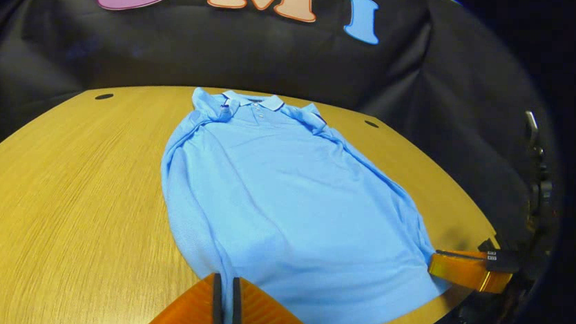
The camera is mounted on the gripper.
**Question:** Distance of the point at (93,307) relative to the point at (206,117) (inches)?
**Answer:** 13.3 inches

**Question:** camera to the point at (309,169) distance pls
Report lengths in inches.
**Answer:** 11.7 inches

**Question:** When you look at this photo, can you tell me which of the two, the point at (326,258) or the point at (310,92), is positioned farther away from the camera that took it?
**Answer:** the point at (310,92)

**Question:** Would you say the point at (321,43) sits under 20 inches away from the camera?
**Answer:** no

